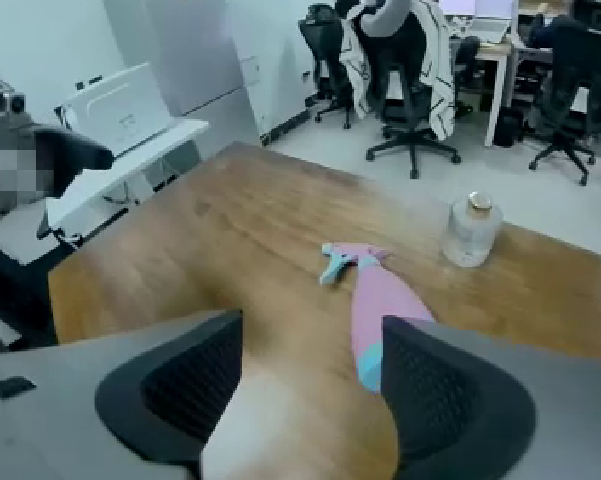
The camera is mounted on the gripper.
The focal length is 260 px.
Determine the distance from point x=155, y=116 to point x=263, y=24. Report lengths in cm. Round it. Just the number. 156
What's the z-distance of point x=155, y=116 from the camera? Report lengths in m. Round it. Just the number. 0.77
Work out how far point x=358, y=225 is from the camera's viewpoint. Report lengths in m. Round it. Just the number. 0.40
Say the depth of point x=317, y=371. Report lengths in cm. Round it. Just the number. 27
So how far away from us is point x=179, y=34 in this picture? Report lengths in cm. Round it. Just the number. 99
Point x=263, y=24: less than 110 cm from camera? Nope
